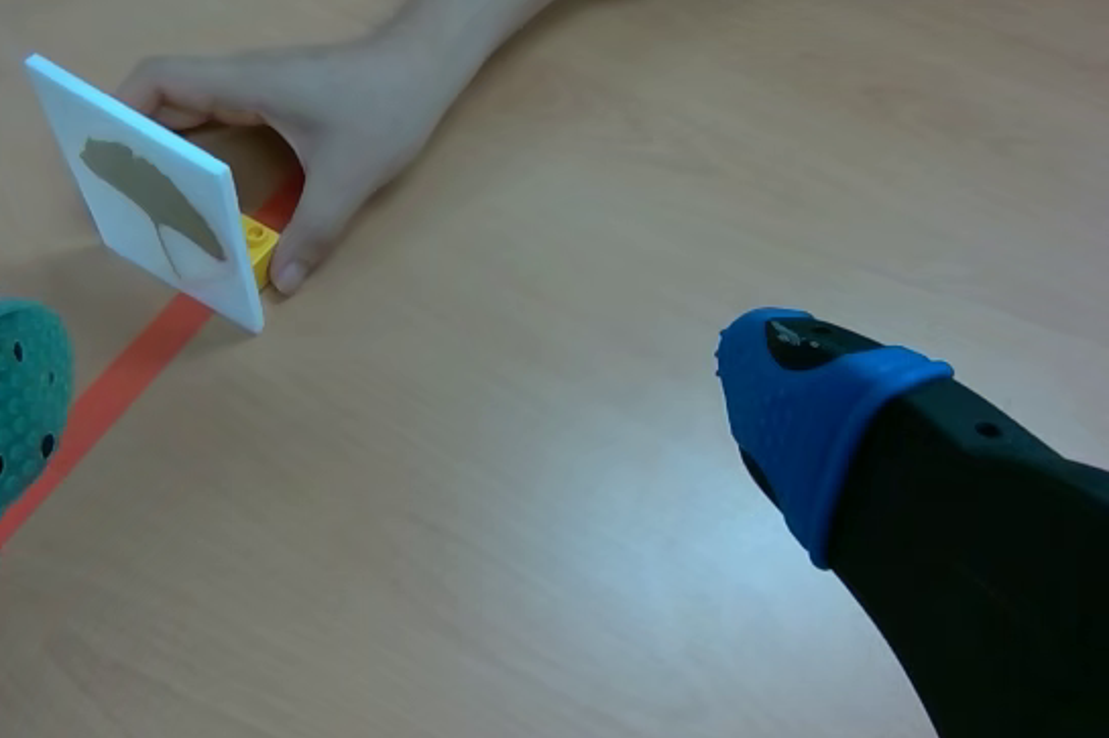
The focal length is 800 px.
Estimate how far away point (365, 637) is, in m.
0.28
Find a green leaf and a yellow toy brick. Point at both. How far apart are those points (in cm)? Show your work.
Green leaf: pixel (112, 159), depth ~ 29.8 cm
Yellow toy brick: pixel (265, 234), depth ~ 36.0 cm
Gap in the image plane ~ 4.8 cm
Depth gap = 36.0 - 29.8 = 6.2 cm
Total distance = sqrt(gap in the image plane**2 + depth gap**2) = sqrt(4.8**2 + 6.2**2) = 7.8 cm
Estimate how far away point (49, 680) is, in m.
0.27
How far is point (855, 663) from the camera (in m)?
0.28
